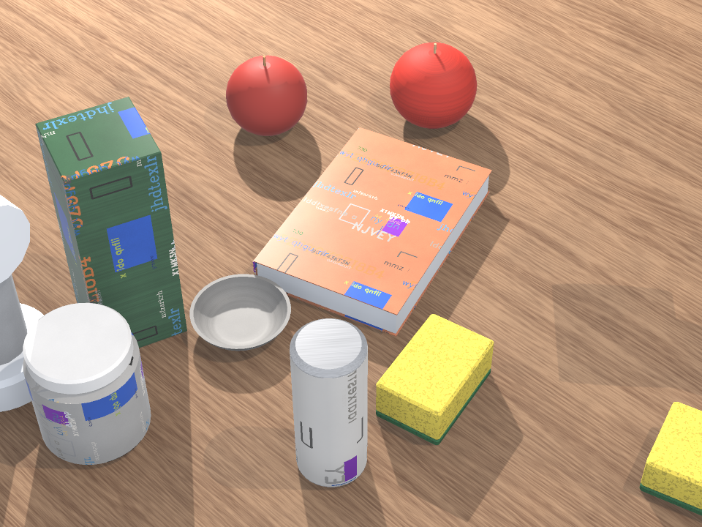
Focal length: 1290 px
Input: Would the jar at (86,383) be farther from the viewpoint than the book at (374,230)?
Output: no
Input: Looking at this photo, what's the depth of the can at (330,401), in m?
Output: ~0.875 m
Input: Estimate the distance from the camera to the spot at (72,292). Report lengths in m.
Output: ~1.091 m
